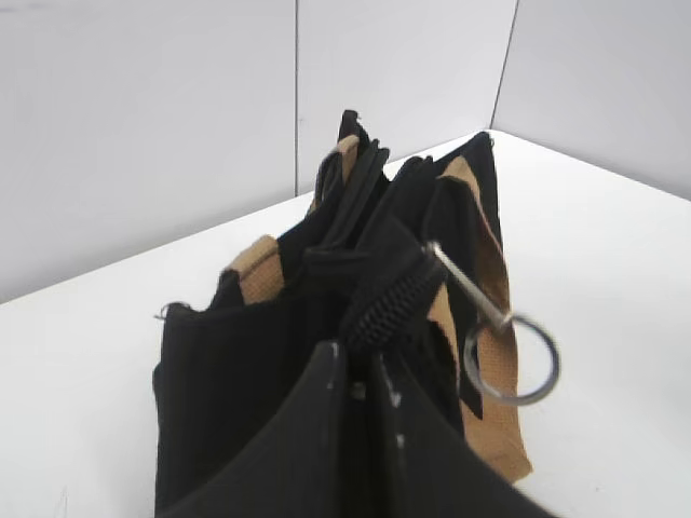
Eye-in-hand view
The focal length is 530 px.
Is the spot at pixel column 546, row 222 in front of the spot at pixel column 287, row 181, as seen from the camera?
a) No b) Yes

b)

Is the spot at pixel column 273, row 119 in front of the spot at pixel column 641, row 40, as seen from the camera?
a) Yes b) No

a)

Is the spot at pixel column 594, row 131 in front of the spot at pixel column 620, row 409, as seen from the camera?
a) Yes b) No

b)

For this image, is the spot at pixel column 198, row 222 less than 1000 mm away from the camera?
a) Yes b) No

a)

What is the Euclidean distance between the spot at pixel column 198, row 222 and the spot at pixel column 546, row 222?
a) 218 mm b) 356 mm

b)

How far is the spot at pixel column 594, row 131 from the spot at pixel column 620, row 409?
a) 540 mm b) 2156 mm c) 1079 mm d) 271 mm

a)

